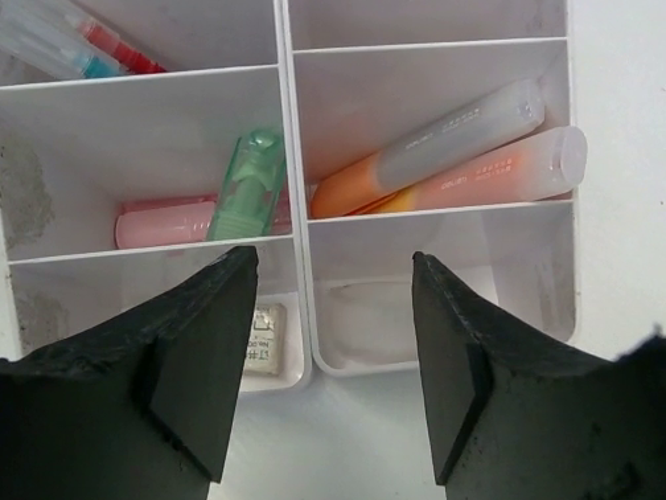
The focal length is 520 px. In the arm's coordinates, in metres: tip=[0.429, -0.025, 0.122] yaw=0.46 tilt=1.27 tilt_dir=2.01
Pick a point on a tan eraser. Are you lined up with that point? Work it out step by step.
Tan eraser: at (270, 340)
Spot straight below the gripper: (322, 324)
Gap right in the image ≈ -0.023 m
Gap up in the image ≈ -0.010 m
Image right, in the arm's axes = (cos(yaw), sin(yaw)) = (cos(0.46), sin(0.46)) = (0.896, 0.444)
Image up, in the arm's axes = (-sin(yaw), cos(yaw)) = (-0.444, 0.896)
Move = gap right · image right + gap up · image up = -0.023 · (0.896, 0.444) + (-0.010) · (-0.444, 0.896) = (-0.016, -0.019) m
Goal = tip + move = (0.429, -0.025) + (-0.016, -0.019) = (0.413, -0.044) m
Distance to move = √((-0.016)² + (-0.019)²) = 0.025 m
Lined up (within 0.02 m)? 0.025 ≥ 0.02, so no
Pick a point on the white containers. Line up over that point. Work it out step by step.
White containers: at (283, 57)
Spot straight below the gripper: (322, 324)
Gap right in the image ≈ -0.016 m
Gap up in the image ≈ 0.062 m
Image right, in the arm's axes = (cos(yaw), sin(yaw)) = (cos(0.46), sin(0.46)) = (0.896, 0.444)
Image up, in the arm's axes = (-sin(yaw), cos(yaw)) = (-0.444, 0.896)
Move = gap right · image right + gap up · image up = -0.016 · (0.896, 0.444) + 0.062 · (-0.444, 0.896) = (-0.042, 0.048) m
Goal = tip + move = (0.429, -0.025) + (-0.042, 0.048) = (0.387, 0.023) m
Distance to move = √((-0.042)² + 0.048²) = 0.064 m
Lined up to begin with (within 0.02 m)? 0.064 ≥ 0.02, so no
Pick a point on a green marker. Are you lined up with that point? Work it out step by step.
Green marker: at (249, 181)
Spot straight below the gripper: (322, 324)
Gap right in the image ≈ -0.031 m
Gap up in the image ≈ 0.043 m
Image right, in the arm's axes = (cos(yaw), sin(yaw)) = (cos(0.46), sin(0.46)) = (0.896, 0.444)
Image up, in the arm's axes = (-sin(yaw), cos(yaw)) = (-0.444, 0.896)
Move = gap right · image right + gap up · image up = -0.031 · (0.896, 0.444) + 0.043 · (-0.444, 0.896) = (-0.047, 0.025) m
Goal = tip + move = (0.429, -0.025) + (-0.047, 0.025) = (0.382, 0.000) m
Distance to move = √((-0.047)² + 0.025²) = 0.053 m
Lined up (within 0.02 m)? 0.053 ≥ 0.02, so no
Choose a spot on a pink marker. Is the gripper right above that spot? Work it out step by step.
Pink marker: at (160, 222)
Spot straight below the gripper: (322, 324)
Gap right in the image ≈ -0.078 m
Gap up in the image ≈ 0.044 m
Image right, in the arm's axes = (cos(yaw), sin(yaw)) = (cos(0.46), sin(0.46)) = (0.896, 0.444)
Image up, in the arm's axes = (-sin(yaw), cos(yaw)) = (-0.444, 0.896)
Move = gap right · image right + gap up · image up = -0.078 · (0.896, 0.444) + 0.044 · (-0.444, 0.896) = (-0.089, 0.005) m
Goal = tip + move = (0.429, -0.025) + (-0.089, 0.005) = (0.340, -0.020) m
Distance to move = √((-0.089)² + 0.005²) = 0.089 m
Lined up (within 0.02 m)? 0.089 ≥ 0.02, so no
